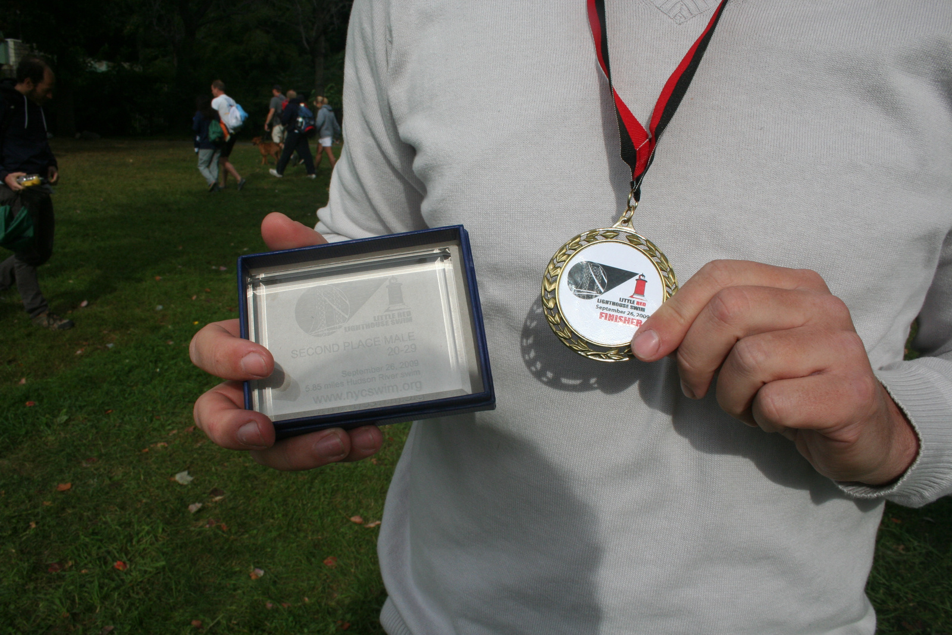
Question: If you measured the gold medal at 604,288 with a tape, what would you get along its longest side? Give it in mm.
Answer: I'd say 78 millimeters.

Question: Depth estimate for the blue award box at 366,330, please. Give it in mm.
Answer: About 358 millimeters from the camera.

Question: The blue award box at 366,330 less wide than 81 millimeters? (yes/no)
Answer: no

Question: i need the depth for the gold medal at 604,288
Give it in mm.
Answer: I'd estimate 328 millimeters.

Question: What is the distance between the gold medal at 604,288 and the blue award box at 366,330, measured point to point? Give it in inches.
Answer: Estimated: 5.0 inches.

